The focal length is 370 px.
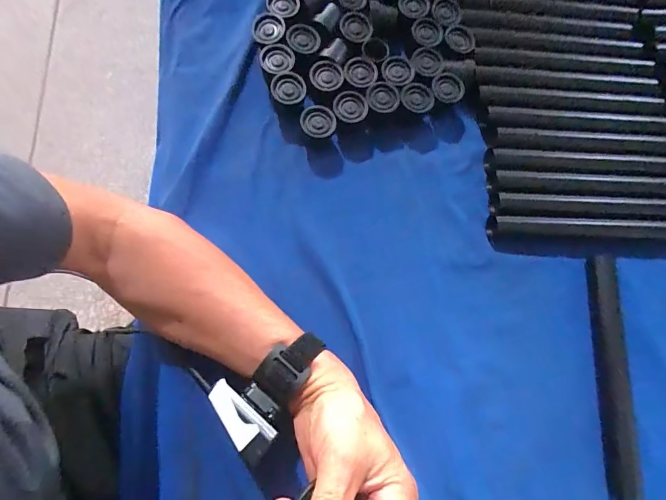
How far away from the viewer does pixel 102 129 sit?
120.3 centimetres

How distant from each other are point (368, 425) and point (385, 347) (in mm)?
127

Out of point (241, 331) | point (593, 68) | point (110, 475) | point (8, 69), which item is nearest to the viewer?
point (241, 331)

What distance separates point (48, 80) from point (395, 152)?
1288 mm

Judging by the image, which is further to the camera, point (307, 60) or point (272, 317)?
point (307, 60)

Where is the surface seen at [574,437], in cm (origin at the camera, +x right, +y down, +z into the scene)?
(23.1, 18.0, 35.2)

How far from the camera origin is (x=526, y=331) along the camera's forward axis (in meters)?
0.372

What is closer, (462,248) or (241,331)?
(241,331)

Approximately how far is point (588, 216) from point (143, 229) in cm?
43.6

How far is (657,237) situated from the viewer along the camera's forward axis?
39.8cm

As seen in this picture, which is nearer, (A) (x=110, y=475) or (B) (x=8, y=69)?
(A) (x=110, y=475)

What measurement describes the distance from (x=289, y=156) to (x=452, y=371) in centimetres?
27.6

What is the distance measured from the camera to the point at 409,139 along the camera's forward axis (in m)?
0.403

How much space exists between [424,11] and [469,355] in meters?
0.380

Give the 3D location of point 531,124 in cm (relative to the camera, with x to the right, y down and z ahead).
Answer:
(22.4, -14.2, 41.5)

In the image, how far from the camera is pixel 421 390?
36.3 cm

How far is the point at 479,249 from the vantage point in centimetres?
38.8

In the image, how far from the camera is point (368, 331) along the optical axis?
0.372 m

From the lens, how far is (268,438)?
0.274 m

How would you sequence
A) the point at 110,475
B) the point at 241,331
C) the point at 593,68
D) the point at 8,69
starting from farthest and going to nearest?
the point at 8,69 → the point at 593,68 → the point at 110,475 → the point at 241,331

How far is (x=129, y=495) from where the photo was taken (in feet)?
1.152

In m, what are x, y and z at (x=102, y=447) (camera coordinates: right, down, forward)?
(-0.232, 0.200, 0.371)

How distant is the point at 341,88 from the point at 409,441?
355 mm
